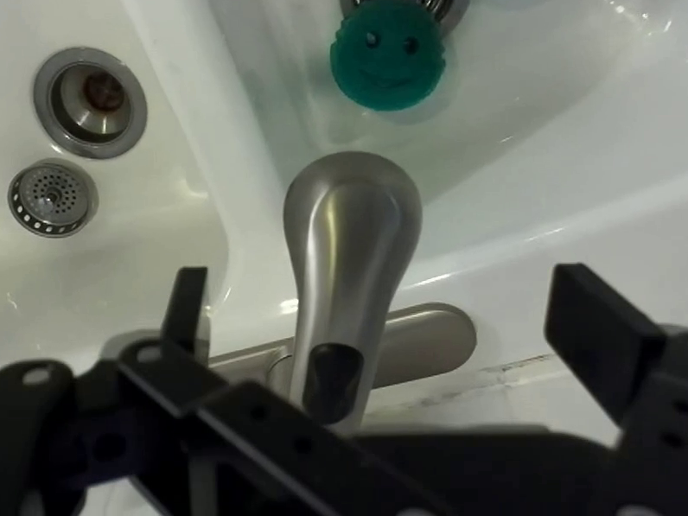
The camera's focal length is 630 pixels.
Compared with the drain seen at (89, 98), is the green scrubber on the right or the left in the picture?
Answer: right
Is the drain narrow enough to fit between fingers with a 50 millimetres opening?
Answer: no
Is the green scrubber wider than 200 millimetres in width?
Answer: no
